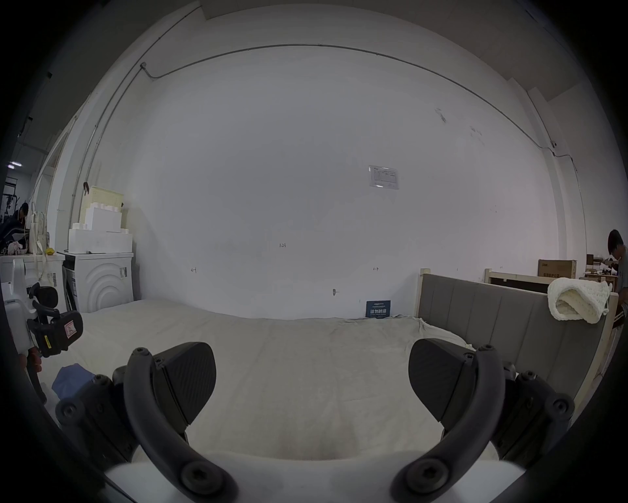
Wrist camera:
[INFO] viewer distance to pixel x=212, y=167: 1138 mm
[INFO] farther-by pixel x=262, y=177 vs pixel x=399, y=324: 187 mm
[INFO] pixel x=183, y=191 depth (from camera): 1130 mm
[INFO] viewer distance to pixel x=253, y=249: 1153 mm
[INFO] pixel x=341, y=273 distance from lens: 1176 mm
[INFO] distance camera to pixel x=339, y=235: 1176 mm
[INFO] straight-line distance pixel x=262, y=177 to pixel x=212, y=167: 413 mm
